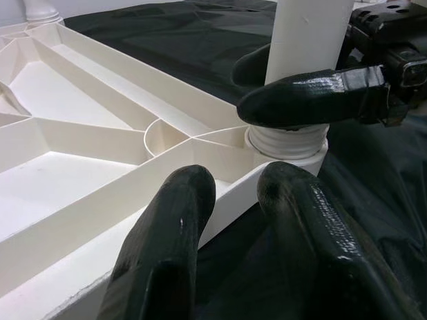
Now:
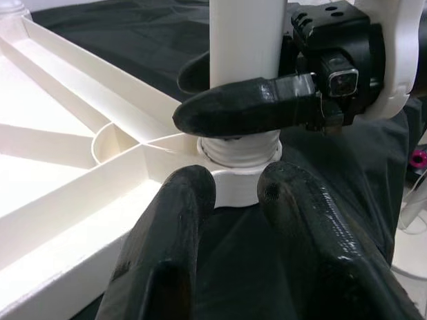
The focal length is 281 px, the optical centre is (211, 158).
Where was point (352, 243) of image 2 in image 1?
on the gripper
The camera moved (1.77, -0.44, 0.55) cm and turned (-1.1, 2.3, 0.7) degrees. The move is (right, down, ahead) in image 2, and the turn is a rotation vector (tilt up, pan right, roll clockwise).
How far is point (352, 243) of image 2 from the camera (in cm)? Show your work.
Match in image 1: it moves with the camera, so can't triangulate
Estimated depth ≈ 5.7 cm
